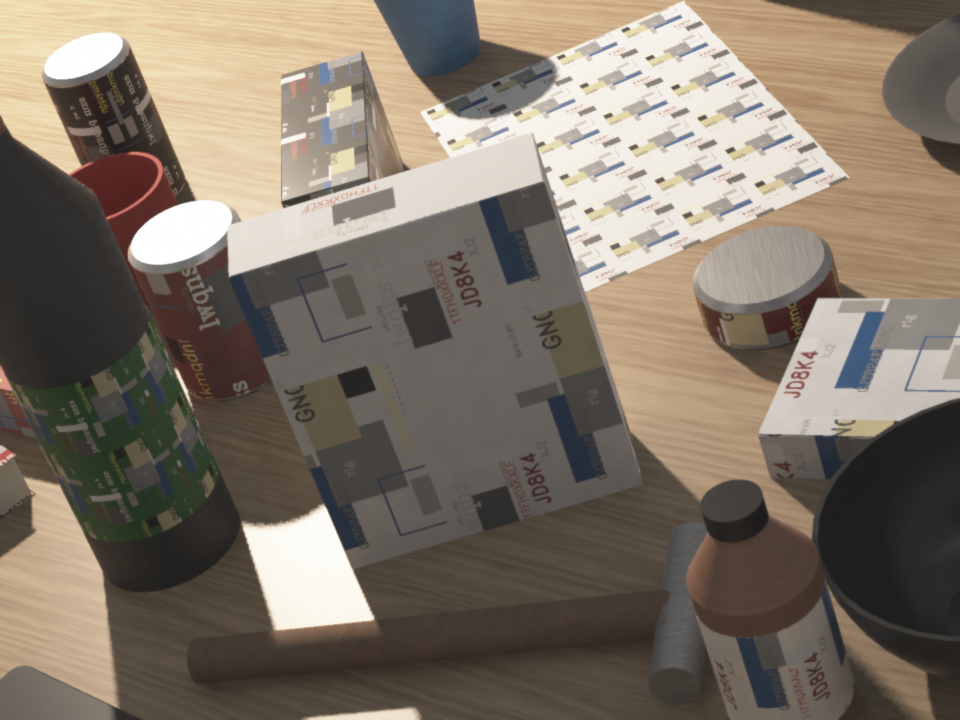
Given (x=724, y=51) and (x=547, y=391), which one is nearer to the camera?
(x=547, y=391)

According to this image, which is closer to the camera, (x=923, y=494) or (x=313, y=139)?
(x=923, y=494)

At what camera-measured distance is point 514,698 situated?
4.503 feet

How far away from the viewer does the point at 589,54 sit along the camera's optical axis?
1888 mm

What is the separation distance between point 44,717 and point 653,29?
2.361 feet

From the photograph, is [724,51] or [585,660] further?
[724,51]

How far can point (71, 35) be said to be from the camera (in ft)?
7.088

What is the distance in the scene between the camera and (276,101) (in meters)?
1.968

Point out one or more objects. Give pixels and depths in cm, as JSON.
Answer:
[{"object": "box", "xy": [435, 351], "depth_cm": 141.6}]

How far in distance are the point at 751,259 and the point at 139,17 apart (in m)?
0.766

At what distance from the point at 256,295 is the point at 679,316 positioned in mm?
323

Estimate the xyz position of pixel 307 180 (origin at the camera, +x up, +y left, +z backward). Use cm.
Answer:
(11.5, 11.0, -167.2)

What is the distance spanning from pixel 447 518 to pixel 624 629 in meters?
0.157

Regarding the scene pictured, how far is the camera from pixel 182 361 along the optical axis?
5.436ft

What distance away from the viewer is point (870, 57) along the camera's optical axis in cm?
177.5

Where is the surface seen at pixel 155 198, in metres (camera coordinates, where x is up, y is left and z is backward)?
(0.108, 0.218, -1.758)

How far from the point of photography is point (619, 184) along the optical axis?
5.705 ft

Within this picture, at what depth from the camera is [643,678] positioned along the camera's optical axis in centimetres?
135.6
